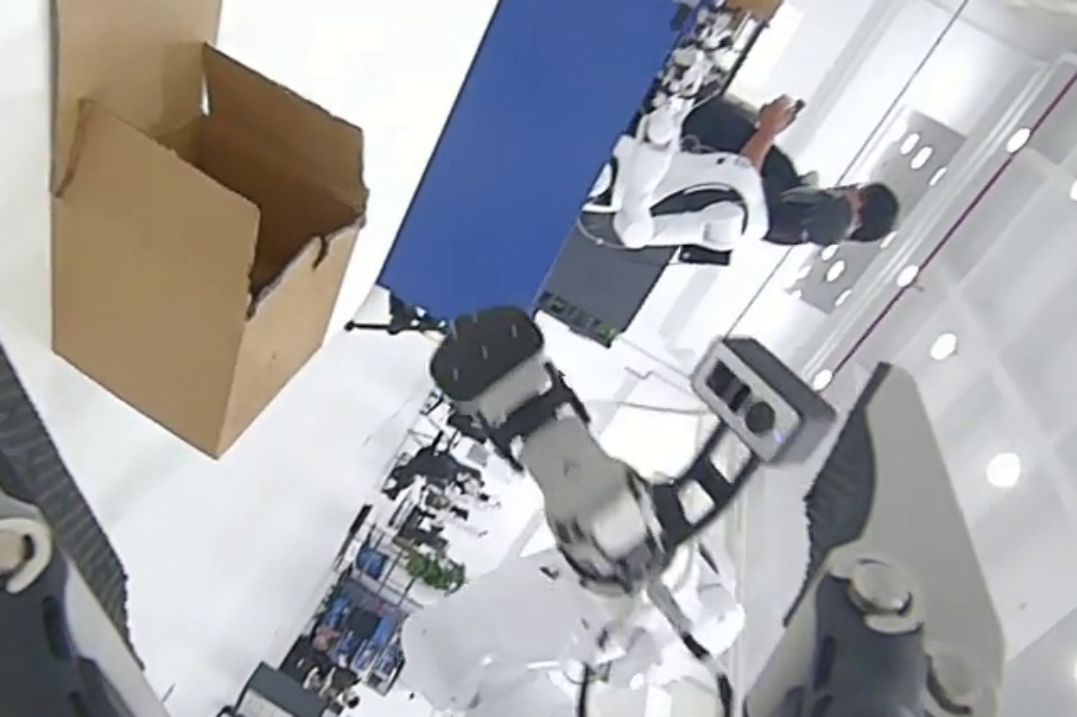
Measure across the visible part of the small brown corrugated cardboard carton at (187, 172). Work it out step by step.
Physical span ≈ 11.2 cm
Edge pixels: (53, 172), (362, 172)
Span in pixels = 362 − 53 = 309 px
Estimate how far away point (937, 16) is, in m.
5.697
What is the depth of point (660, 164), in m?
2.290
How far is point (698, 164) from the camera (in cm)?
252.8
